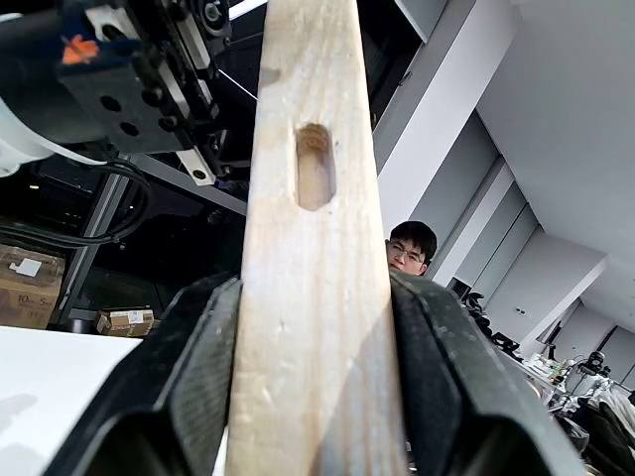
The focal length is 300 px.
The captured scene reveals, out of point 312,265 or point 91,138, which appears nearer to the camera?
point 312,265

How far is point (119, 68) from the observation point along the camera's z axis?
91 mm

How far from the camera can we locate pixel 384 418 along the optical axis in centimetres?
6.6

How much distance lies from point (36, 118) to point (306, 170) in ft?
0.365

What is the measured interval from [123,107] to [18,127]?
5.7cm

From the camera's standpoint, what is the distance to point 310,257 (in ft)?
0.269

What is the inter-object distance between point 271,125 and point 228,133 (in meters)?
0.050

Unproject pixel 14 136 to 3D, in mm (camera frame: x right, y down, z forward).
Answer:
(-124, -49, 121)

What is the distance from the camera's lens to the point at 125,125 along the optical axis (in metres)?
0.110

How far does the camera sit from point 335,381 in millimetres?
69

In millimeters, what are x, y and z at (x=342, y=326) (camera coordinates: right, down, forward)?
(6, 18, 74)

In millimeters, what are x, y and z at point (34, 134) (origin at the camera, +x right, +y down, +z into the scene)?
(-116, -50, 122)

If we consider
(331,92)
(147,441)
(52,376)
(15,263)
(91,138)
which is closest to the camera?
(147,441)

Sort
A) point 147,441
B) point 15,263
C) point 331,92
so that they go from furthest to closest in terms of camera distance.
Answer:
point 15,263 → point 331,92 → point 147,441

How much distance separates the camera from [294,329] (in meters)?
0.075

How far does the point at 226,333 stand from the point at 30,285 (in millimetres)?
1385

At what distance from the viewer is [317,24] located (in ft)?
0.389

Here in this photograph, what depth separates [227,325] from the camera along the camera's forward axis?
71 millimetres

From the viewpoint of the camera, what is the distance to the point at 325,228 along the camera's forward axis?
0.279ft

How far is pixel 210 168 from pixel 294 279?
0.297ft

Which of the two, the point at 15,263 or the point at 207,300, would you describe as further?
the point at 15,263

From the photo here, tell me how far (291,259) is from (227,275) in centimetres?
1.8

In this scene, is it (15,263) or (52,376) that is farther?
(15,263)
